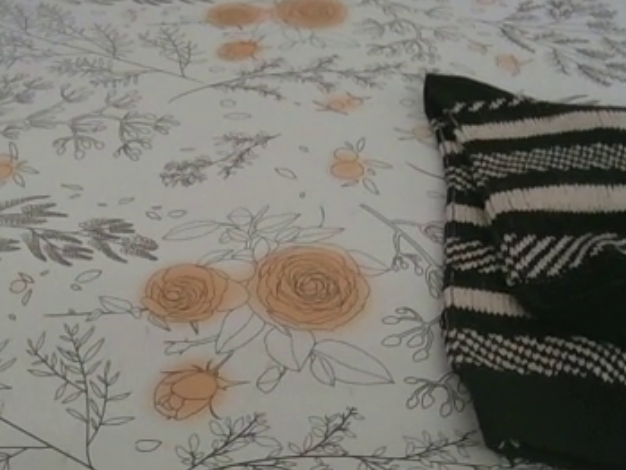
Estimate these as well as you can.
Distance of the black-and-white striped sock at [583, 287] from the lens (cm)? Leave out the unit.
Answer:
23
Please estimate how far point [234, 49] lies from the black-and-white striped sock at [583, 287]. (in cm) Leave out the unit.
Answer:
21
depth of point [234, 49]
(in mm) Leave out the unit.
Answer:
354
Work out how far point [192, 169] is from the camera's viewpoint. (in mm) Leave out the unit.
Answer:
282
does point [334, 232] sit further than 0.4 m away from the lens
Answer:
no
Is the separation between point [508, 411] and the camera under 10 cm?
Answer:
no
